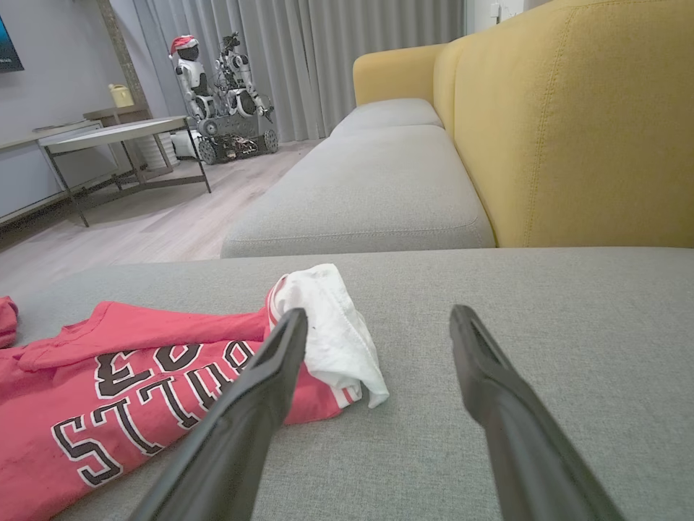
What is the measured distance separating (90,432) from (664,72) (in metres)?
0.723

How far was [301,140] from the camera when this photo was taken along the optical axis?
154.73 inches

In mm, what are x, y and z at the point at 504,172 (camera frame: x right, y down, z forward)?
(288, -161, 646)

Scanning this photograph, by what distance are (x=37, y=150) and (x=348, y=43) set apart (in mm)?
2639

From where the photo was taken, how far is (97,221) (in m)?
2.233

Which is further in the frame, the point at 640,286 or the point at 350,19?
the point at 350,19

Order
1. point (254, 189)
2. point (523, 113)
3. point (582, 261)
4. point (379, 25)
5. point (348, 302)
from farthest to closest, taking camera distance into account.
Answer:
point (379, 25)
point (254, 189)
point (523, 113)
point (582, 261)
point (348, 302)

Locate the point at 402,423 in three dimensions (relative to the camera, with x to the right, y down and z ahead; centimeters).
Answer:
(4.0, 11.8, 24.7)

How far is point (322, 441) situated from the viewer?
24.6cm

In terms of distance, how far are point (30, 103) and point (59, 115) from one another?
8.49 inches

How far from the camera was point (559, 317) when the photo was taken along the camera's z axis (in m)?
0.319

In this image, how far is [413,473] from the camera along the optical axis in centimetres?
21.6

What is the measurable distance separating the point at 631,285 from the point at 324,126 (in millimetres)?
3814

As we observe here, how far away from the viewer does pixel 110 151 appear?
274.5 cm

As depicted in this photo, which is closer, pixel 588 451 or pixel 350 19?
pixel 588 451

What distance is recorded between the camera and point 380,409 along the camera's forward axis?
0.851 ft

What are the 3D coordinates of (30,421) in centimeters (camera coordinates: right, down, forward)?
(-24.1, 12.2, 26.9)

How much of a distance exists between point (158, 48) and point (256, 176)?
2108 mm

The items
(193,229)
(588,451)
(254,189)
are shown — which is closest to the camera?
(588,451)

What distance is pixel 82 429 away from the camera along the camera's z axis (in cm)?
24.7

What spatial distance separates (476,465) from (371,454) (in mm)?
69

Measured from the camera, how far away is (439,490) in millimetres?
205

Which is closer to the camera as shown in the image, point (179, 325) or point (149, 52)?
point (179, 325)
